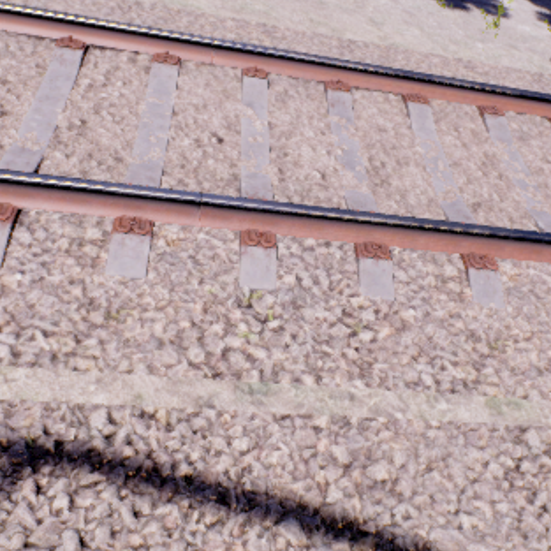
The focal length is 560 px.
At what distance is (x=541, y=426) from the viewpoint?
322cm

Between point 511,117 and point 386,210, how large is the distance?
2.29 metres

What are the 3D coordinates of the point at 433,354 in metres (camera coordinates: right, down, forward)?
(0.96, 0.47, 3.41)

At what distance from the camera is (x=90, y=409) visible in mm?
2827

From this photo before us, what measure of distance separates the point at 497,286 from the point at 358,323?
3.45ft

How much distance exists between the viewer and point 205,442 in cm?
279

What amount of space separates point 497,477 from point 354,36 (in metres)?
5.17

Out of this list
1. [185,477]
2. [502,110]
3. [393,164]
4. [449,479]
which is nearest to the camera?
[185,477]

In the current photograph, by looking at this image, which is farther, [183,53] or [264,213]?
[183,53]

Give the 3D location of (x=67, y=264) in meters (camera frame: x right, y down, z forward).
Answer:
(-1.19, -0.07, 3.29)

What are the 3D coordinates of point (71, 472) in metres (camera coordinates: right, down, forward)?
(-0.90, 0.87, 2.56)

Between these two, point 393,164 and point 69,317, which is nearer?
point 69,317

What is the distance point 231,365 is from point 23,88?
2797 mm

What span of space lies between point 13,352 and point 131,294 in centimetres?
67

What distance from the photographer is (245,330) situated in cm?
325

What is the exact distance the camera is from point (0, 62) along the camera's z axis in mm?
4479

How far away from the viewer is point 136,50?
15.9 feet

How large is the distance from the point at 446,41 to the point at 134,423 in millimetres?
6053

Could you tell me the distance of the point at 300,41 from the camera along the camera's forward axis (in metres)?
5.82

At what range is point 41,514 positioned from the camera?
2.40m

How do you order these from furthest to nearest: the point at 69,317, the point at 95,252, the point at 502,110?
the point at 502,110
the point at 95,252
the point at 69,317

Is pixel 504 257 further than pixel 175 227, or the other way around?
pixel 504 257

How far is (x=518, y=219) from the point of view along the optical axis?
170 inches
